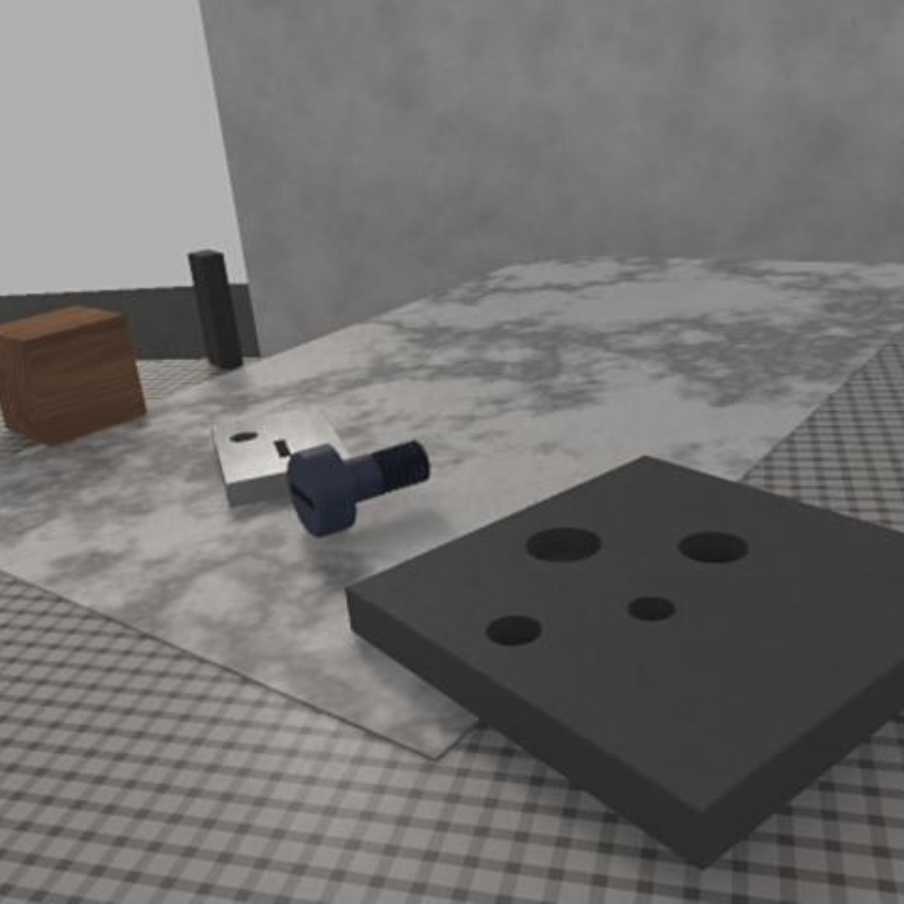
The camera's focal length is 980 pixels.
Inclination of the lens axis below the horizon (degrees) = 21 degrees
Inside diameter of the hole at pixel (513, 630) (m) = 0.014 meters
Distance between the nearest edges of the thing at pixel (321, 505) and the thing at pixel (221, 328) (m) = 0.227 meters
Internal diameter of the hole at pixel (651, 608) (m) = 0.012 meters
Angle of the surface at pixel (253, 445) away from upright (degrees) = 84 degrees
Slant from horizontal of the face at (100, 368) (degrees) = 90 degrees
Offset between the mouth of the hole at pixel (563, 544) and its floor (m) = 0.009 meters
